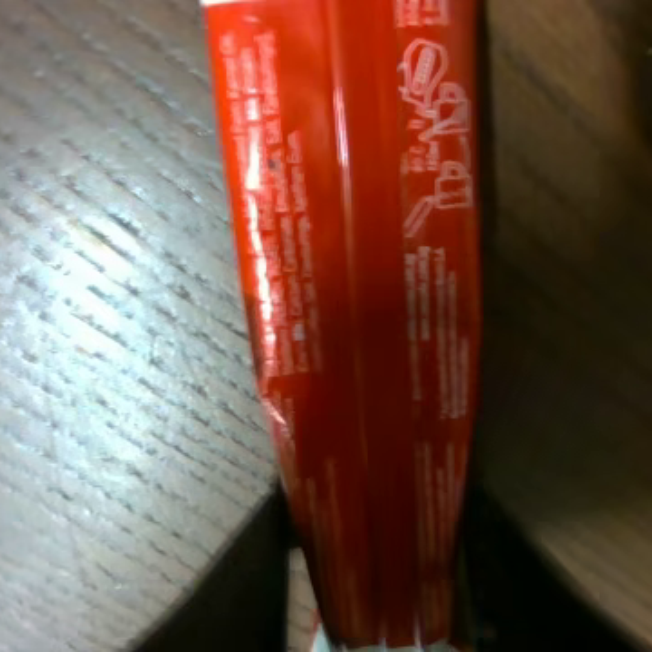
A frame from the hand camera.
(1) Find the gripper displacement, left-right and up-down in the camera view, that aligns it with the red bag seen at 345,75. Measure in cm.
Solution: Left 0.2 centimetres / up 6.9 centimetres.
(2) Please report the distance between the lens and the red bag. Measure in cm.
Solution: 6.2 centimetres.
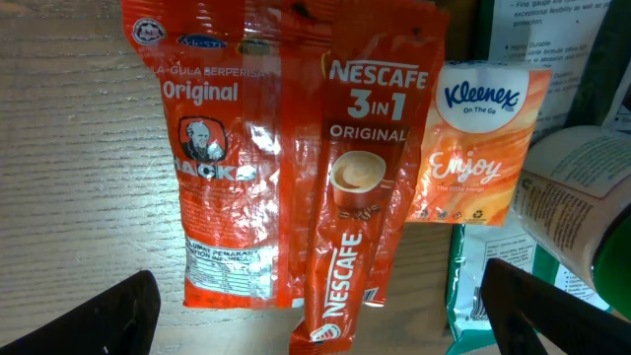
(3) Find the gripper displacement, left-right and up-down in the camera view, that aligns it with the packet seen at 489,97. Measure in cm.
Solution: Right 7.1 centimetres / up 4.7 centimetres.
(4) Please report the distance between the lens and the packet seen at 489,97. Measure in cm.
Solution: 12.8 centimetres.
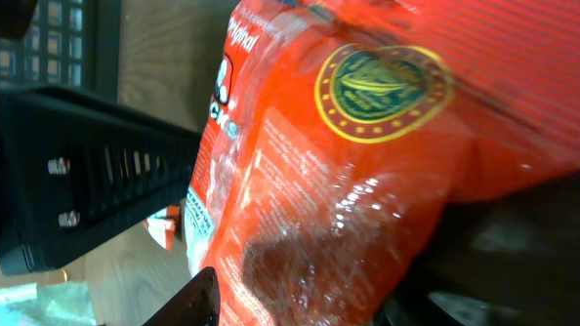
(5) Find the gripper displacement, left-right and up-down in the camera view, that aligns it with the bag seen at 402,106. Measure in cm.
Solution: Right 2.5 centimetres / up 5.6 centimetres.
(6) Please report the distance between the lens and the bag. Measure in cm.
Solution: 6.9 centimetres.
